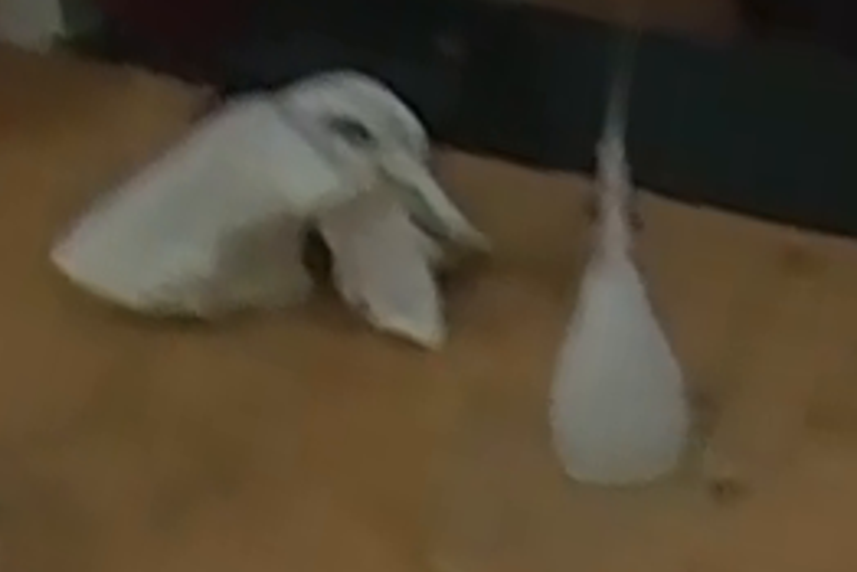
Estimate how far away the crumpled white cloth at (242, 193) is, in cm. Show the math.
Edges: (98, 201), (484, 246)
Actual size: about 12.3 cm
Apparent size = sqrt((484 - 98)^2 + (246 - 201)^2) = 389 px
Focal length: about 1830 px
Distance from the camera = focal length * actual size / apparent size = 1830 * 12.3 / 389 = 57.9 cm
